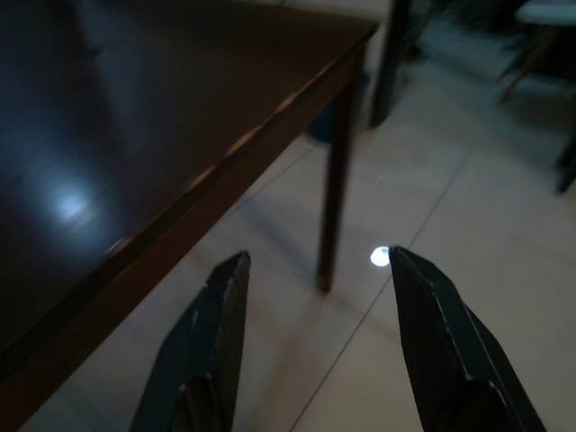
**What depth would a depth sensor at the camera report for the spot at pixel (404, 235)? Reply in plain English.**
110.9 centimetres from the camera.

**How much more distant from the viewpoint is the spot at pixel (199, 148) than the spot at pixel (210, 344)? Reply in plain English.**
My estimate is 20.9 centimetres.

**What's the distance from my viewpoint to the spot at pixel (202, 296)? Reply in plain English.**
Roughly 8.6 centimetres.

